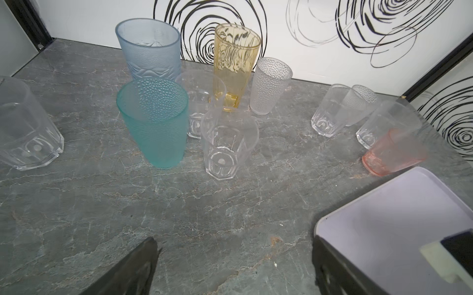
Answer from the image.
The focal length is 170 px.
(1) Is it true that the teal tumbler at pixel (151, 98) is anywhere but the left half of the image?
Solution: No.
(2) If the robot collected items in top-down order as shown in the photo, which of the teal tumbler at pixel (151, 98) or the frosted tumbler at pixel (148, 38) would be collected earlier?
Solution: The frosted tumbler.
